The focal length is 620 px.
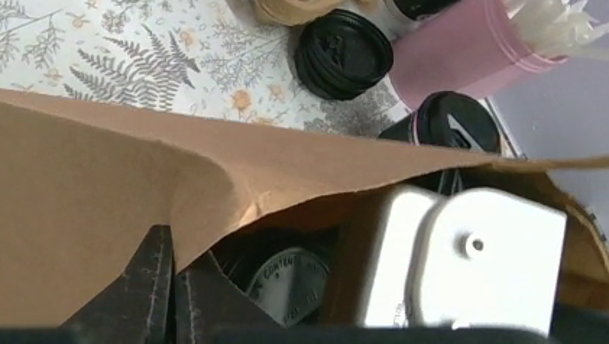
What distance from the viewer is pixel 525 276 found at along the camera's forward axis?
15.4 centimetres

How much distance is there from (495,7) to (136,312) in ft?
2.005

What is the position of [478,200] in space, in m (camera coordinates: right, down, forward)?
(0.039, 0.006, 0.153)

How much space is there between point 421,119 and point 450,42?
128mm

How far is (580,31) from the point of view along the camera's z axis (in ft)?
1.900

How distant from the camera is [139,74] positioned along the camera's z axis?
554 millimetres

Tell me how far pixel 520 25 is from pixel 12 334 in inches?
25.11

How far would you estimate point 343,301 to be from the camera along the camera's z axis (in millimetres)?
153

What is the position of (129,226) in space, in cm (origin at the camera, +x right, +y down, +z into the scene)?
(-4.9, 1.5, 16.8)

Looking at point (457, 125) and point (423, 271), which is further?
point (457, 125)

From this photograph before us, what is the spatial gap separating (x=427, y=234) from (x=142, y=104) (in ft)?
1.449

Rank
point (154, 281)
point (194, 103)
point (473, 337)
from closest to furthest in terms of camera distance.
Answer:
point (473, 337), point (154, 281), point (194, 103)

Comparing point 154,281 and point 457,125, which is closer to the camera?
point 154,281

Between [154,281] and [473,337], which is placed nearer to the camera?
[473,337]

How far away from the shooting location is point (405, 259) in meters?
0.148

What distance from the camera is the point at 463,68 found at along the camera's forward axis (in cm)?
67.5

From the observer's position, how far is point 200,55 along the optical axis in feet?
1.965

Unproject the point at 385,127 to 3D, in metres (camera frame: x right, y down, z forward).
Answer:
(0.086, -0.050, 0.717)

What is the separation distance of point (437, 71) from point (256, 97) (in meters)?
0.203

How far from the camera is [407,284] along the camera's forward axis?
14.7 centimetres

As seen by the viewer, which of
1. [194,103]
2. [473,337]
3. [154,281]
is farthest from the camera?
[194,103]

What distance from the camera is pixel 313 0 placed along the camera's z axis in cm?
60.6

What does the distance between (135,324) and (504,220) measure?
100 mm
